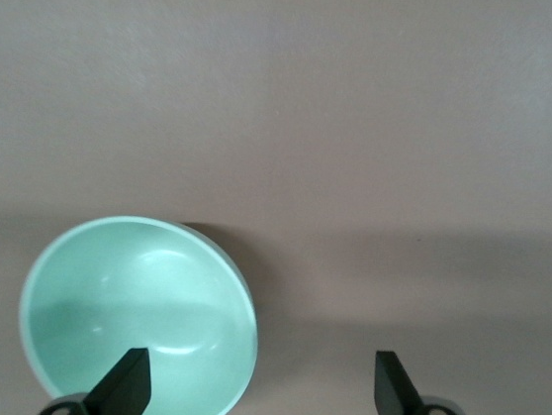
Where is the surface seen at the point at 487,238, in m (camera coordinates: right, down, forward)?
(0.136, 0.020, 0.239)

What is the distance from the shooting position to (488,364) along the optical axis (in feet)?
0.83

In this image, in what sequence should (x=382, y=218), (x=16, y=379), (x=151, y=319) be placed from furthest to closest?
(x=16, y=379) → (x=151, y=319) → (x=382, y=218)

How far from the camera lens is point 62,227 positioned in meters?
0.27

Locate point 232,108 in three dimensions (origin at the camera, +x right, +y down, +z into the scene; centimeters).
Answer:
(-2.7, -6.2, 24.3)

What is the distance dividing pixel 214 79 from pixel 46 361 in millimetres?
200

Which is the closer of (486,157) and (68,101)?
(486,157)

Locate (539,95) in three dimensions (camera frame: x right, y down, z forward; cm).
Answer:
(15.8, -6.7, 22.3)

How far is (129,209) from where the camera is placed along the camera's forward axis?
10.28 inches

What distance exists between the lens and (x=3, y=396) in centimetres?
29.6

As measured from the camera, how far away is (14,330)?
28.6cm

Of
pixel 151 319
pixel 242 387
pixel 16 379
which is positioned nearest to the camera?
pixel 242 387

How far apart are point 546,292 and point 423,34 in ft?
0.60

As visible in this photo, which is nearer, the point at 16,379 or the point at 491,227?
the point at 491,227

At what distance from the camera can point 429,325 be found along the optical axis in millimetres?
252

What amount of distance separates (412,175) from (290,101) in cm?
8.9

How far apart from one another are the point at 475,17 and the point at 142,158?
0.22 m

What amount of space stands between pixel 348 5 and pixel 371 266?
0.16 meters

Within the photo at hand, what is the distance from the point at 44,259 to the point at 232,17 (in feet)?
0.59

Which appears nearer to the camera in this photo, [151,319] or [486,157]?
[486,157]

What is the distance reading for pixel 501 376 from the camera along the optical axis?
0.827 ft

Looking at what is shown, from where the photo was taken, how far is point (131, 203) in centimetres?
26.0

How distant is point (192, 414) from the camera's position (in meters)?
0.24
